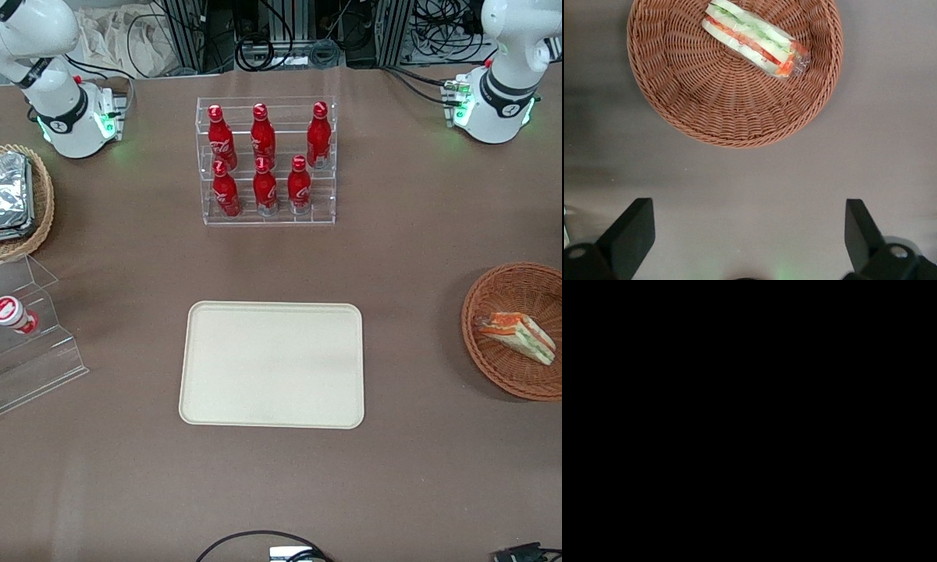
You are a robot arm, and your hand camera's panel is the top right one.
- Alignment to the reddish-brown basket at pixel <673, 70>, two components please: lateral and vertical.
- Left by 14.2 centimetres, then up by 4.0 centimetres
- Let me know the depth of the reddish-brown basket at pixel <673, 70>.
- 49.6 centimetres
